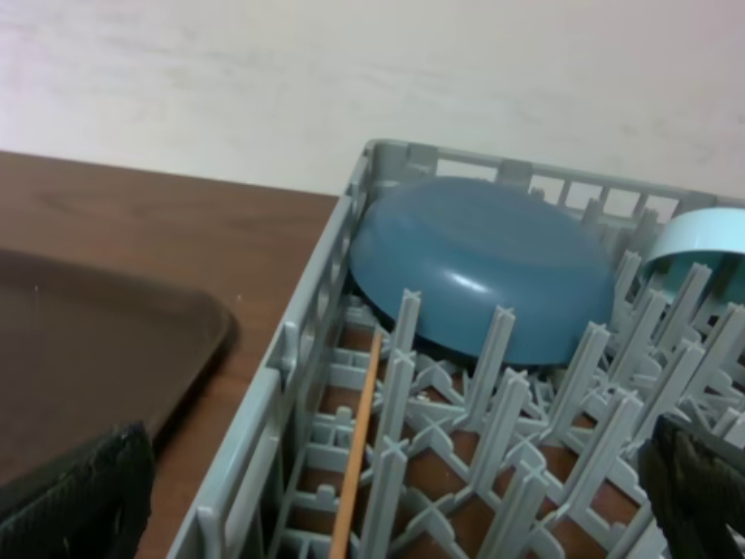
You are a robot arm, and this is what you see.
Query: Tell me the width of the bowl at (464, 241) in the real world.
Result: 0.180 m.
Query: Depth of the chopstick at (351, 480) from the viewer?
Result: 0.257 m.
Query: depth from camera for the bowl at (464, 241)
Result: 0.330 m.
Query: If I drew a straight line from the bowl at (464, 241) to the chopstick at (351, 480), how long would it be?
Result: 0.162 m.
